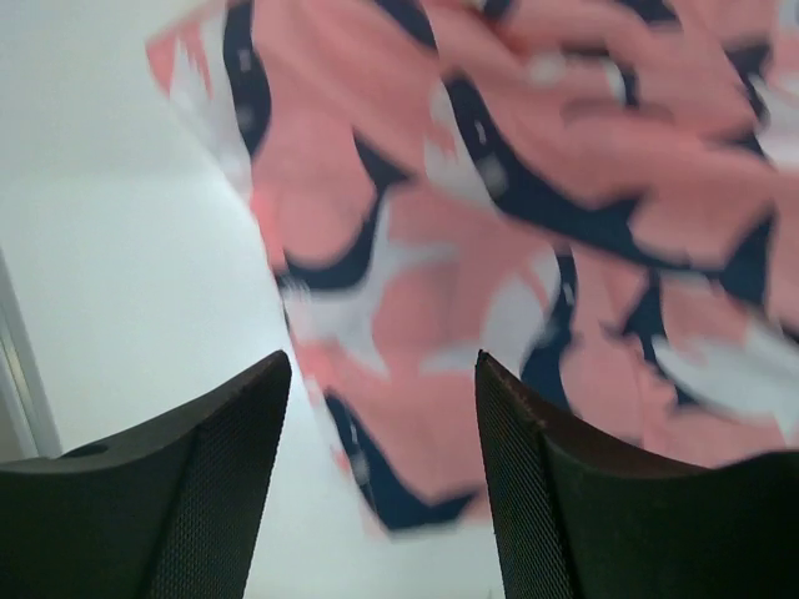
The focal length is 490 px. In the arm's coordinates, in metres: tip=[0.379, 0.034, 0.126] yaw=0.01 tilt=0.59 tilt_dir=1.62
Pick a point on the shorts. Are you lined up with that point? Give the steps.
Shorts: pixel (499, 187)
Going straight down, the gripper lands at: (394, 275)
Gap right in the picture ≈ 0.051 m
Gap up in the picture ≈ 0.044 m
Picture right, in the arm's axes = (cos(yaw), sin(yaw)) = (cos(0.01), sin(0.01)) = (1.000, 0.010)
Picture up, in the arm's axes = (-sin(yaw), cos(yaw)) = (-0.010, 1.000)
Move = gap right × picture right + gap up × picture up = 0.051 × (1.000, 0.010) + 0.044 × (-0.010, 1.000) = (0.051, 0.045) m
New position = tip + move = (0.379, 0.034) + (0.051, 0.045) = (0.430, 0.079) m
Length of the move = √(0.051² + 0.045²) = 0.068 m
Lined up (within 0.02 m)? 0.068 ≥ 0.02, so no
